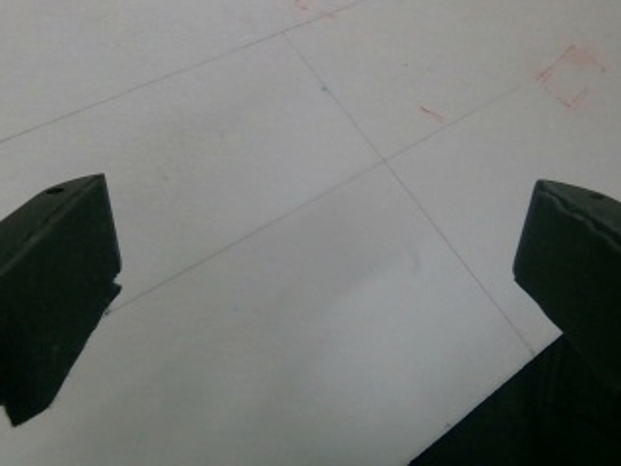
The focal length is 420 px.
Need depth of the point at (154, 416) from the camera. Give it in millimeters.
roughly 147 millimeters
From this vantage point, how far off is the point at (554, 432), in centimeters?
roughly 16.7 centimeters
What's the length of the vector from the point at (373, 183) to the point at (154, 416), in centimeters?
roughly 13.4 centimeters
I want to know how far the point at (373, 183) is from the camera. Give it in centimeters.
roughly 20.0 centimeters
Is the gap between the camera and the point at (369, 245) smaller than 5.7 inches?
no
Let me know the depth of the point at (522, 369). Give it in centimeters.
roughly 17.7 centimeters
